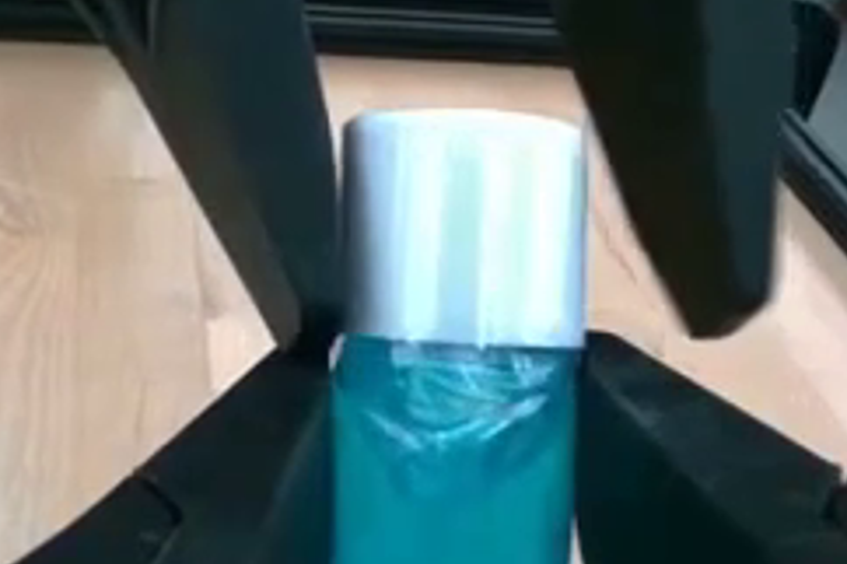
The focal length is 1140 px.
### Hey, how wide's the white cap at <460, 232>? Give it in centimeters.
approx. 2.1 centimeters

### How far is the white cap at <460, 232> from where the picture was taken? Give it in centimeters.
approx. 9.5 centimeters

